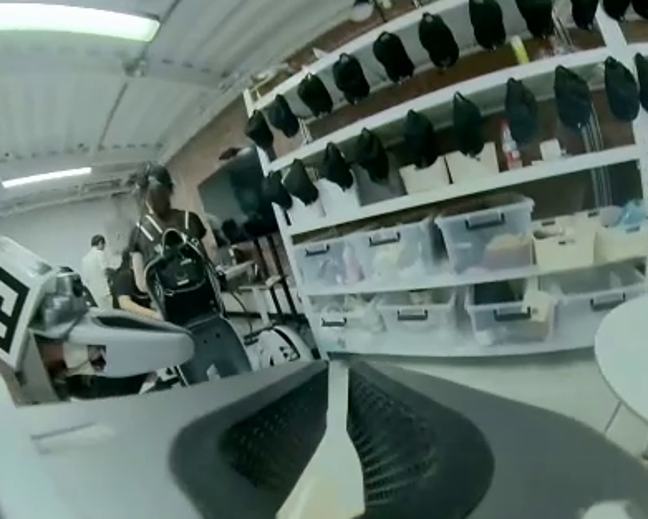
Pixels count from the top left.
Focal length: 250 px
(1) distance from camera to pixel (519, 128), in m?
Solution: Somewhere near 0.78 m.
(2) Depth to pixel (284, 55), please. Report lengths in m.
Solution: Close to 1.88 m.
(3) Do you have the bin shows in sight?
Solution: yes
